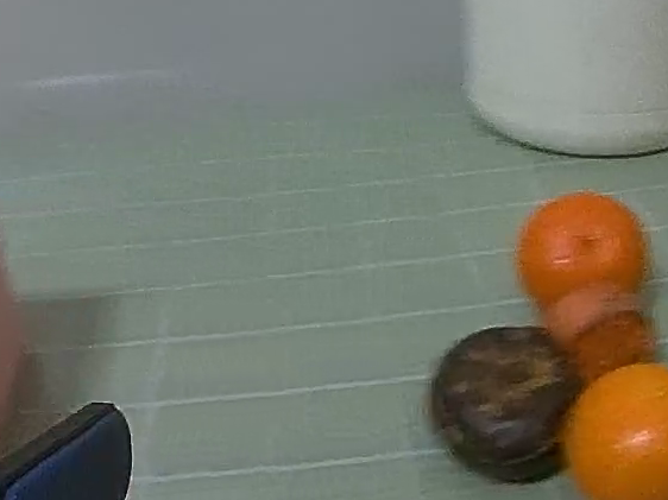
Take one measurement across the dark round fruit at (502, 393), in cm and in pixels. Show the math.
Actual span ~ 3.9 cm
Edge pixels: (482, 473), (520, 327)
Apparent span = sqrt((520 - 482)**2 + (473 - 327)**2) = 151 px
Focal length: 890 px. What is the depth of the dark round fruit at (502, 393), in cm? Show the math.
Depth = focal length * actual span / apparent span = 890 * 3.9 / 151 = 23.0 cm
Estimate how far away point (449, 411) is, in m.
0.218
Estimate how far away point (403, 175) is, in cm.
37.9
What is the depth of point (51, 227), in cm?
35.4
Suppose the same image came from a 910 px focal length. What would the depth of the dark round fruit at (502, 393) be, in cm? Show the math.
Depth = focal length * actual span / apparent span = 910 * 3.9 / 151 = 23.5 cm
